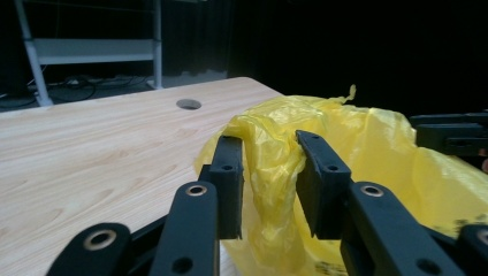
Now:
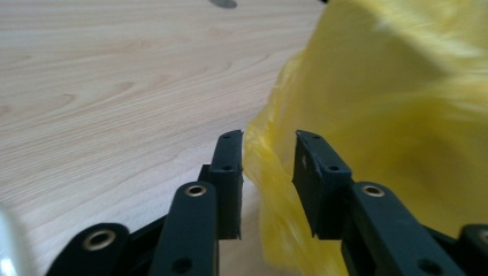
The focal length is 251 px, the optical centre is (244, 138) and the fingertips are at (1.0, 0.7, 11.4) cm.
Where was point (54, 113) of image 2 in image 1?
[45, 228]
